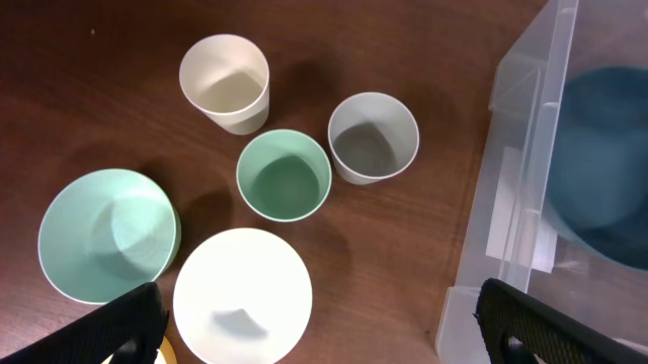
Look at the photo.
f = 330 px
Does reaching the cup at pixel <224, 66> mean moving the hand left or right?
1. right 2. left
2. left

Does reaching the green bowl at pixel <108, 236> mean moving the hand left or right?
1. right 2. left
2. left

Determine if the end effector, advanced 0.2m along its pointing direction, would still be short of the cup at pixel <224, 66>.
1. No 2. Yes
2. Yes

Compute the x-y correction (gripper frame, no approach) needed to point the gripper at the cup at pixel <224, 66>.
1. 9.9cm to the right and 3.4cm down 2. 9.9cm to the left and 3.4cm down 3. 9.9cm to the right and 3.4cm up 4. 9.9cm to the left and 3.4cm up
4. 9.9cm to the left and 3.4cm up

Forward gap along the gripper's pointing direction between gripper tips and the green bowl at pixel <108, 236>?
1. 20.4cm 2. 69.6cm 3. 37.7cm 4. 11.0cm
1. 20.4cm

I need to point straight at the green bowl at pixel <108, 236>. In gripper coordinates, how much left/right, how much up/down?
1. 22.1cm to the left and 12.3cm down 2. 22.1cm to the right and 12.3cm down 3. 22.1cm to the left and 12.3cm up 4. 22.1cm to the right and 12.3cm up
1. 22.1cm to the left and 12.3cm down

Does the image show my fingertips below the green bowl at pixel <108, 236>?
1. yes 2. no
1. yes

